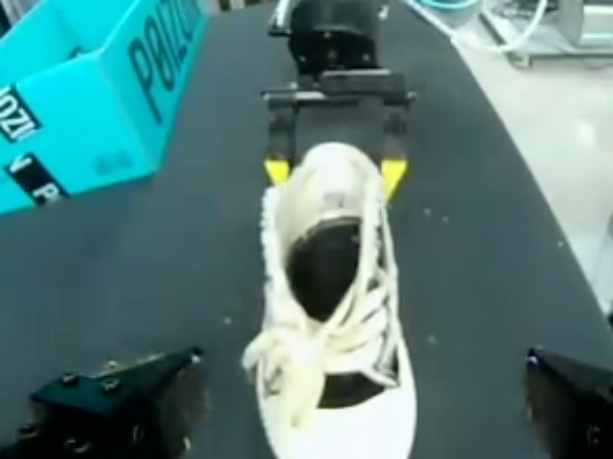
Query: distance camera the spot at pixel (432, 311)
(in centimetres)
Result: The distance between the lens and the spot at pixel (432, 311) is 31.2cm.
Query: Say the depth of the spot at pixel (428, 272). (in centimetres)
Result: The distance between the lens and the spot at pixel (428, 272) is 33.3cm.
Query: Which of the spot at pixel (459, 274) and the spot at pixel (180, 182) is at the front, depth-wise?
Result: Comparing how far the spot at pixel (459, 274) and the spot at pixel (180, 182) are from the camera, the nearer is the spot at pixel (459, 274).
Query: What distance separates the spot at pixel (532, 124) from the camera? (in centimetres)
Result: The camera is separated from the spot at pixel (532, 124) by 146.6cm.
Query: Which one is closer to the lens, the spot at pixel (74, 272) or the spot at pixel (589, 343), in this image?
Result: Weighing the spot at pixel (74, 272) against the spot at pixel (589, 343) for camera distance, the nearer is the spot at pixel (589, 343).
